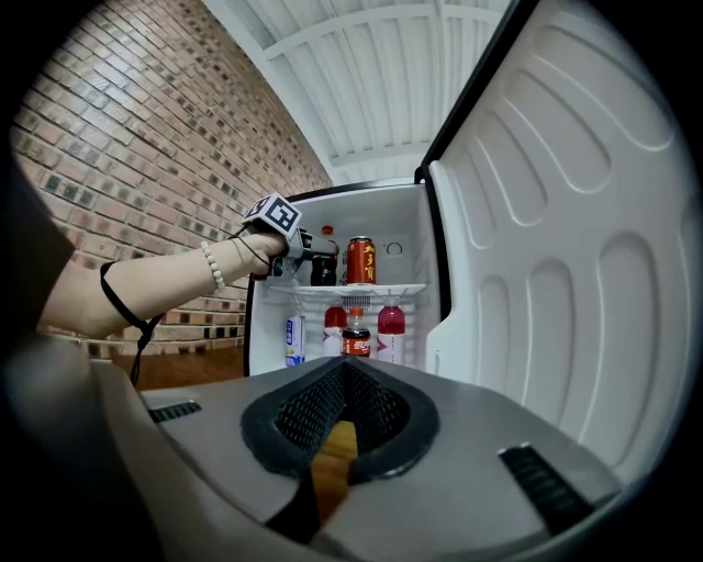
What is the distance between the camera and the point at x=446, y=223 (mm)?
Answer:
197mm, roughly.
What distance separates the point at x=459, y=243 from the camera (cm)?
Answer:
Around 18.6cm.
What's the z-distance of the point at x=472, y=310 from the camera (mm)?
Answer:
The camera is 167mm from the point at x=472, y=310.
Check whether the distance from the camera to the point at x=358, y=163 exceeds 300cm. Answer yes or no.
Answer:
No
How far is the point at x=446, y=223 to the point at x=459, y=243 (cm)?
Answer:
Somewhere around 3.2cm.
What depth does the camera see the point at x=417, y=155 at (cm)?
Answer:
It's roughly 160.5cm from the lens.
